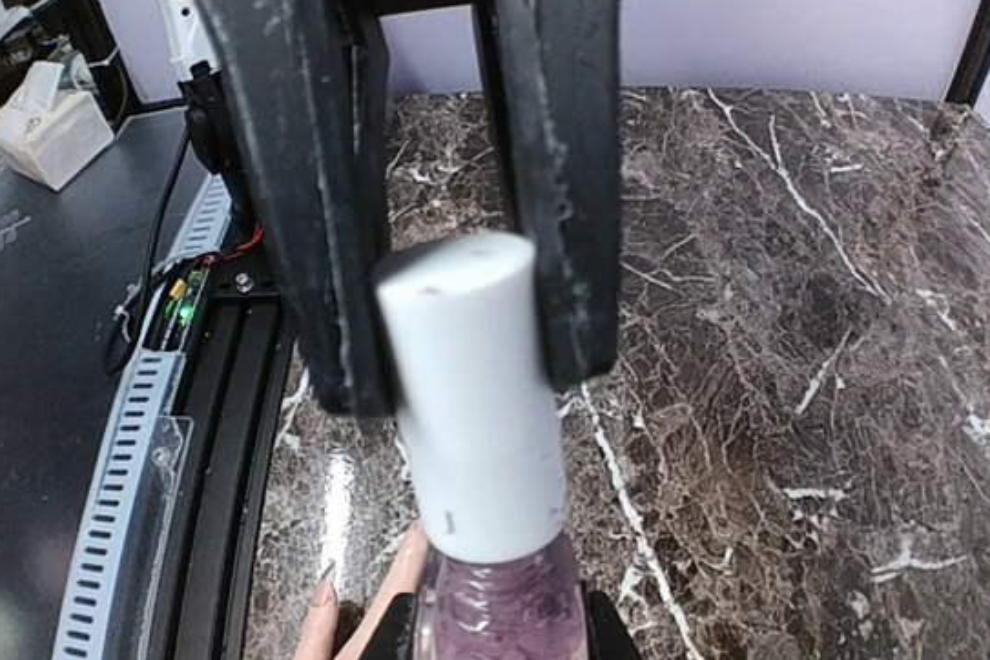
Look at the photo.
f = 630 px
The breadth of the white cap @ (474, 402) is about 1.4 centimetres.
